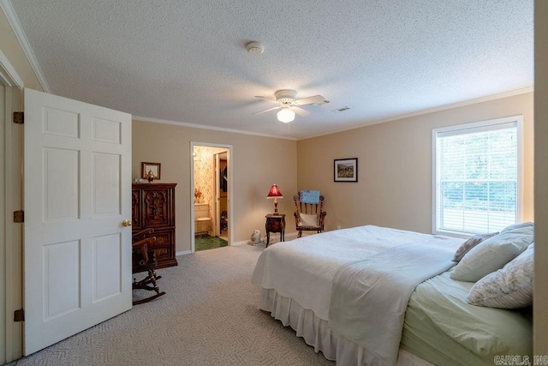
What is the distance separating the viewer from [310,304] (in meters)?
1.97

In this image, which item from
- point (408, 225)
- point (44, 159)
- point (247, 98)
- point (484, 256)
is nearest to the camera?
point (484, 256)

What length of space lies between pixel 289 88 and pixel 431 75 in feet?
5.00

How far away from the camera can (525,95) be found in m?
3.01

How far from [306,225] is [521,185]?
129 inches

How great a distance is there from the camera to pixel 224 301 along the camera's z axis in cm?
281

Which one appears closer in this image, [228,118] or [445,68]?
[445,68]

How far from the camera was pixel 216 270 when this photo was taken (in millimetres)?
3797

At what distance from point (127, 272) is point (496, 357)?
2.92 meters

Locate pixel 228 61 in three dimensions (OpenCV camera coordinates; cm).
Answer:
(-43, -114, 229)

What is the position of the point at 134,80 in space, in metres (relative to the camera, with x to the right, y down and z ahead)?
(-1.55, -1.14, 2.73)

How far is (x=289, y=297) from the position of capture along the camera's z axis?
2180mm

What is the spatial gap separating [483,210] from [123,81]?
16.1ft

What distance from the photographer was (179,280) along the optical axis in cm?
341

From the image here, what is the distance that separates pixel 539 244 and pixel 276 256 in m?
1.89

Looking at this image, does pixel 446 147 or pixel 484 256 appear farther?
pixel 446 147

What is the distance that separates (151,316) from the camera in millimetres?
2490

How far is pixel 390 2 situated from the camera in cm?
155

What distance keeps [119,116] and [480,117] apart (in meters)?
4.53

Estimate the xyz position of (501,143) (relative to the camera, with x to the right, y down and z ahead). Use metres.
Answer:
(2.99, -0.52, 3.23)

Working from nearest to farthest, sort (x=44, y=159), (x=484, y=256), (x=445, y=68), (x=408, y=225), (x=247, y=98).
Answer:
1. (x=484, y=256)
2. (x=44, y=159)
3. (x=445, y=68)
4. (x=247, y=98)
5. (x=408, y=225)

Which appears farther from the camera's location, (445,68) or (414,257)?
(445,68)

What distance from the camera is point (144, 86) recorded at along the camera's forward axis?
114 inches
